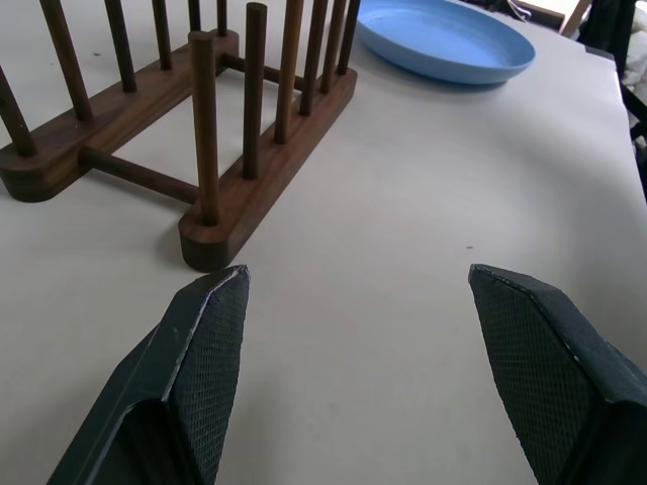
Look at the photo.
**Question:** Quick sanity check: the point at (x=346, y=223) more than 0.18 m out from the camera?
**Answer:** yep

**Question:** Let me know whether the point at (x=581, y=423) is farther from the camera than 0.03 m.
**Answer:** yep

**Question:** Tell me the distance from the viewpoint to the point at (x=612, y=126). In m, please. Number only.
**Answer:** 0.386

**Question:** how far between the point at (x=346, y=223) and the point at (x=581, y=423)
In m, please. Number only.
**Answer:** 0.170

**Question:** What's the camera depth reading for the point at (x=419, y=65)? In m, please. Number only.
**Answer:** 0.353

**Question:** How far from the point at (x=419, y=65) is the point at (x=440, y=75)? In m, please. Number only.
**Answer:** 0.022

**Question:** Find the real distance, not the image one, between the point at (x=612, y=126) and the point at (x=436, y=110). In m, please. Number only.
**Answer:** 0.194

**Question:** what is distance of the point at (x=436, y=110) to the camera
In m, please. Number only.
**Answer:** 0.337

